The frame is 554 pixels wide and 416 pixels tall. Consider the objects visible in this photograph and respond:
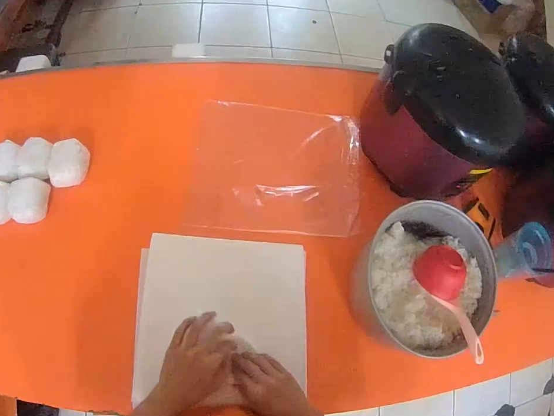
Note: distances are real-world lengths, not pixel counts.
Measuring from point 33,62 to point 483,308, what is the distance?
40.49 inches

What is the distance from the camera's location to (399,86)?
497 millimetres

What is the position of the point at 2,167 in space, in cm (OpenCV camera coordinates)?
(-49.0, -7.7, 51.0)

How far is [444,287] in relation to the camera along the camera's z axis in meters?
0.511

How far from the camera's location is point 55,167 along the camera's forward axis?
0.542 m

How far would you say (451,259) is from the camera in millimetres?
512

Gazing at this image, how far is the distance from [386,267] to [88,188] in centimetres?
51.3

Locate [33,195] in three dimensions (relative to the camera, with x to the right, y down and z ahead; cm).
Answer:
(-41.4, -2.3, 51.8)

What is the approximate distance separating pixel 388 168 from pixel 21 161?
0.650 meters

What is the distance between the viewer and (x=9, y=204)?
494mm

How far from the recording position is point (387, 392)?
551 millimetres

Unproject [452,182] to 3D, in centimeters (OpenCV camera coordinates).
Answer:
(29.4, -4.2, 55.1)

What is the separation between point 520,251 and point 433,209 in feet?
0.616

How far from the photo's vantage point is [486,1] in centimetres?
209.2

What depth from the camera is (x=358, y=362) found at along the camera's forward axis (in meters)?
0.551

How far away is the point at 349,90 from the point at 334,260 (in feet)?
1.208

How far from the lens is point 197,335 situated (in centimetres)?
45.2
